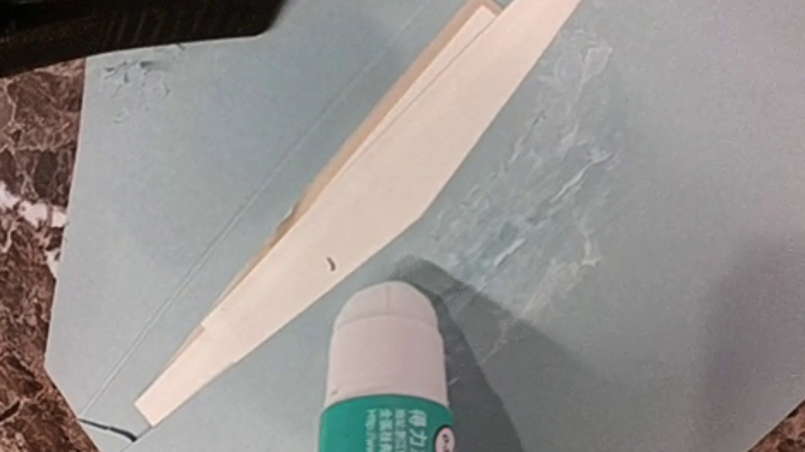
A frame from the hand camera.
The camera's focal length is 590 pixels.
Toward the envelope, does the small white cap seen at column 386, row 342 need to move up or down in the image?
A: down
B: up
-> B
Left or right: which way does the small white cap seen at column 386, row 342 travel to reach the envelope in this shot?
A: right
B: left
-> A
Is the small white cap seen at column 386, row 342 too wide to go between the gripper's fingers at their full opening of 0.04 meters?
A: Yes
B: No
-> B
